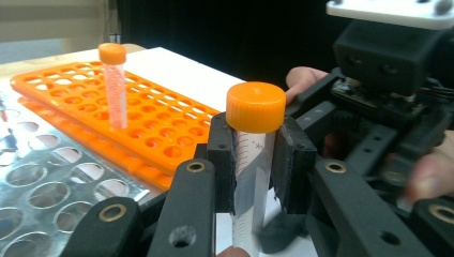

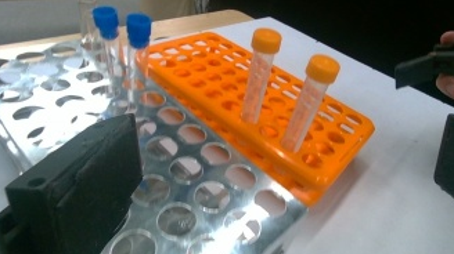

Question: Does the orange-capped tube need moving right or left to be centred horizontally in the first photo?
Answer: Right

